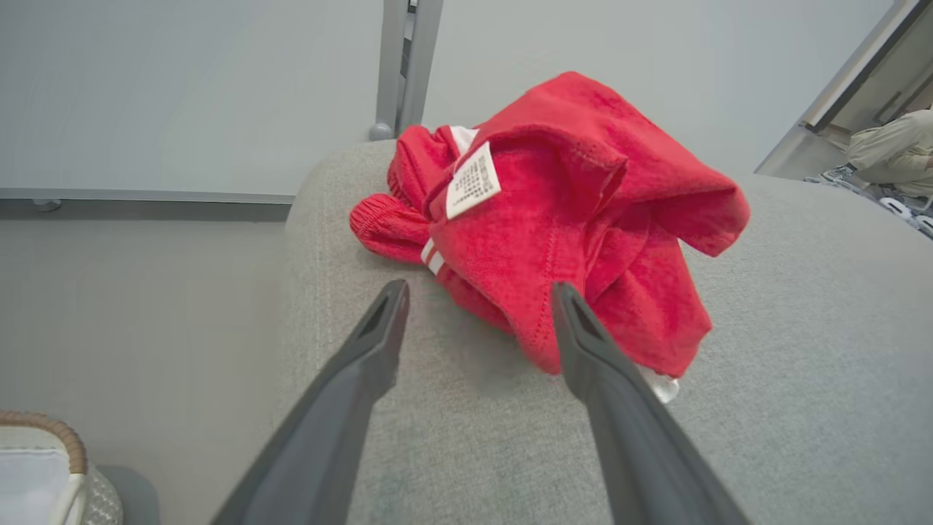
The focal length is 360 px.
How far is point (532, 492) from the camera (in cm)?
15.7
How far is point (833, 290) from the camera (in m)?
0.316
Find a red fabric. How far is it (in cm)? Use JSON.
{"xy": [610, 192], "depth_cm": 14.4}
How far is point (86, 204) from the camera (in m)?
0.635
